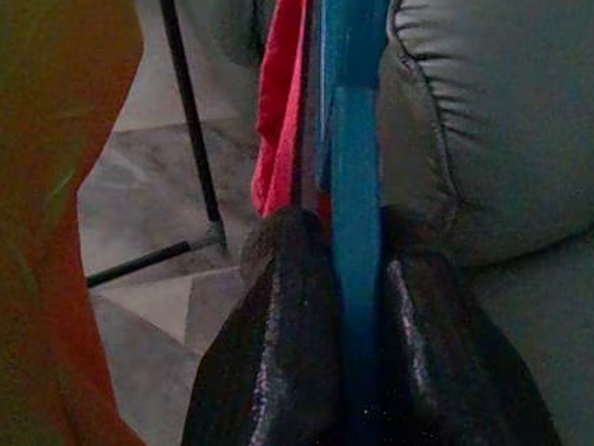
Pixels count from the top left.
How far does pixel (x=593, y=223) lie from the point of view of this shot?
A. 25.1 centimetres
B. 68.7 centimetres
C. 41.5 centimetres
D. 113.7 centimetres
C
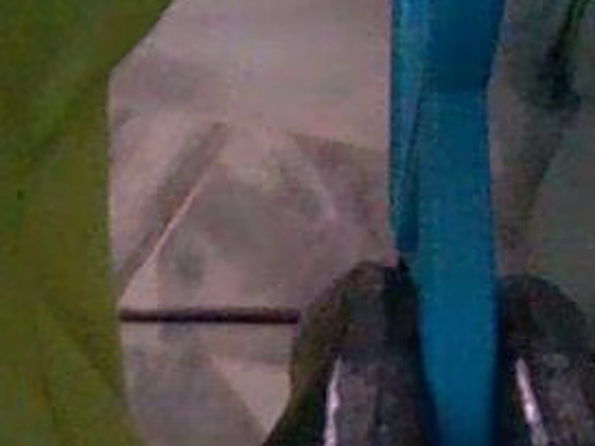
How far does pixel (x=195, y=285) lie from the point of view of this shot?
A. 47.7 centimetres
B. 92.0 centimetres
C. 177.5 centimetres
B
